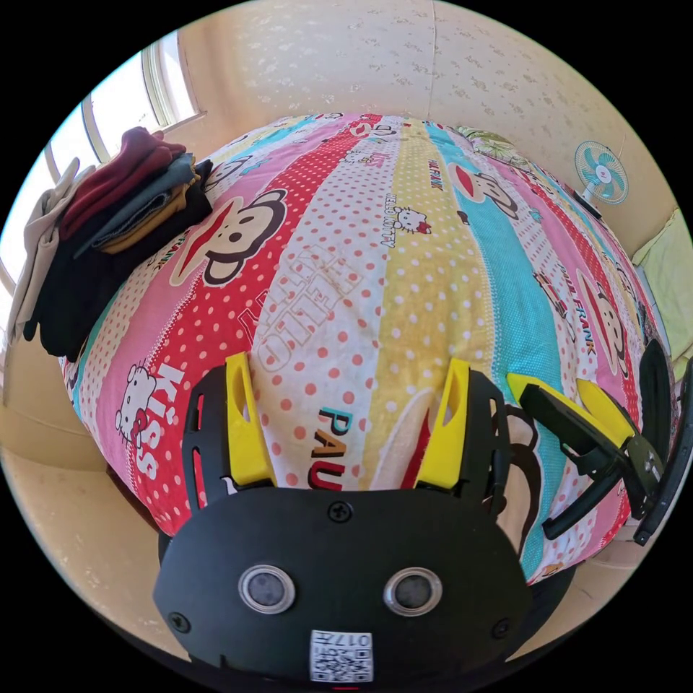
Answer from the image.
Pixel (311,460) — depth? Around 0.120 metres.
Say the depth of pixel (201,227). Around 0.240 metres.
Which of these two is further from the camera: pixel (240,281), pixel (272,211)? Pixel (272,211).
need distance pixel (408,399) to pixel (411,406) Around 0.005 metres.
Depth check: which is nearer the camera, pixel (411,406) or pixel (354,237)? Pixel (411,406).
Pixel (408,399) is how far from the camera? Around 0.132 metres.
